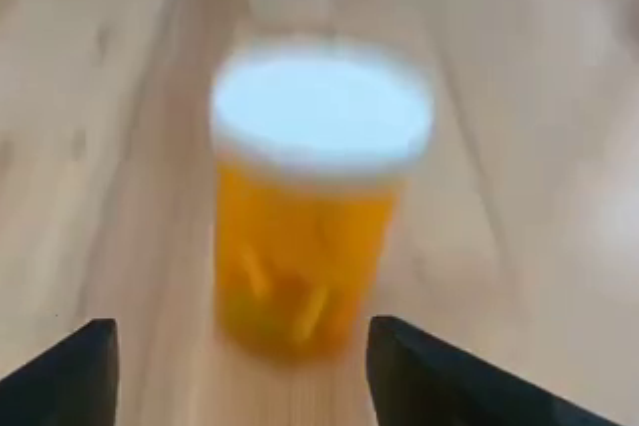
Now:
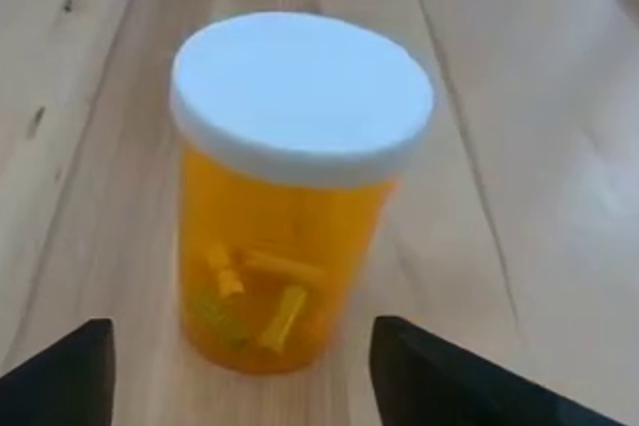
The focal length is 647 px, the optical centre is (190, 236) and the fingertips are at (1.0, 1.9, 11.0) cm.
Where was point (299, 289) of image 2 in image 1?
[322, 287]
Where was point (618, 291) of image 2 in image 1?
[618, 292]
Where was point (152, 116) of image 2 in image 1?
[184, 137]
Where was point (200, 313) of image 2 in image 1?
[234, 312]
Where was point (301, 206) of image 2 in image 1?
[321, 210]
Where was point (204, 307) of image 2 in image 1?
[237, 306]
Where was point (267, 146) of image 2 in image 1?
[291, 157]
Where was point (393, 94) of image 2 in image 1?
[397, 110]
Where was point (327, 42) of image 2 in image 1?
[340, 64]
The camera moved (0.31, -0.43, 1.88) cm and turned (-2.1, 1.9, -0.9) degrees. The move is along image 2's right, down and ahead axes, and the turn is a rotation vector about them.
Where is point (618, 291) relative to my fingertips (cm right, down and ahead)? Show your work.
Match in image 1: (618, 292)
Lens distortion: small
Corrected for the turn = (618, 292) rotated by (2.1, -1.9, 0.9) degrees = (586, 274)
Disparity in x = 586 - 618 = -32 px
Pixels from centre = 586 - 190 = 396 px
Depth = (focal length * move right - pixels from centre * move ahead) / disparity = (647 * 0.31 - 396 * 1.88) / (-32) = (200.57 - 744.48) / (-32) = -543.91 / (-32) = 17.0 cm
Right of the camera ≈ 11.4 cm
Down from the camera ≈ 1.5 cm
Offset = (right, down, depth) - fingertips = (11.4, 1.5, 17.0) - (1.0, 1.9, 11.0) = (10.4, -0.4, 6.0) cm
Between the fingers? no
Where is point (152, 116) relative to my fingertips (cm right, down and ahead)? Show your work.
Match in image 1: (184, 137)
Lens distortion: small, but the point shifts too little to triangulate reliably
Depth by eye ≈ 21.1 cm
Right of the camera = (x - centre x) * depth / focal length = (152 - 190) * 21.1 / 647 = -1.2 cm
Down from the camera = (y - centre y) * depth / focal length = (116 - 236) * 21.1 / 647 = -3.9 cm
Offset = (right, down, depth) - fingertips = (-1.2, -3.9, 21.1) - (1.0, 1.9, 11.0) = (-2.2, -5.8, 10.1) cm
Between the fingers? no
